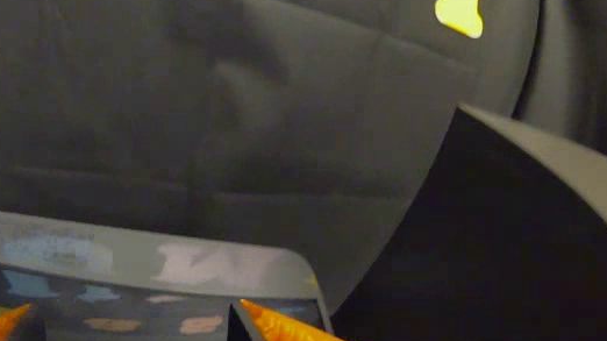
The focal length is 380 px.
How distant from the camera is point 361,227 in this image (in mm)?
950

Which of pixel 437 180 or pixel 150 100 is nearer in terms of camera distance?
pixel 437 180

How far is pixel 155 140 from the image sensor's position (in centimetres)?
61.0

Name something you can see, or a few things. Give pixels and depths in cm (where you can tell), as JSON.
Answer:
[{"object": "black cloth wall", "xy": [85, 71], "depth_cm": 49.8}, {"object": "washing machine", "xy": [131, 269]}, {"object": "dark boxy block", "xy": [505, 246]}]

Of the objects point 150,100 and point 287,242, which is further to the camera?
point 287,242

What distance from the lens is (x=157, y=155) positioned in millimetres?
627

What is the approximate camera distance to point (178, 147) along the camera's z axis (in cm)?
63.6

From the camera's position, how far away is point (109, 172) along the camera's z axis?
60.5cm

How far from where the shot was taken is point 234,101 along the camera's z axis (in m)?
0.636

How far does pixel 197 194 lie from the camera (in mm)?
704

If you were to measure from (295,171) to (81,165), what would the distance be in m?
0.411

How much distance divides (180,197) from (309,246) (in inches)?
14.44

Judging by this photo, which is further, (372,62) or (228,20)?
(372,62)

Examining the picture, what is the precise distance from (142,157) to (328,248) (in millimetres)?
539

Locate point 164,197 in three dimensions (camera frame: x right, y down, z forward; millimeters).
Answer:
(-258, 59, 678)

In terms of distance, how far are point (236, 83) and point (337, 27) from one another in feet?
0.736

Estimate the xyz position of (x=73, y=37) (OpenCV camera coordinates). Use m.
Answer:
(-0.329, -0.236, 0.464)

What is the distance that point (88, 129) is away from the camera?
0.548 metres
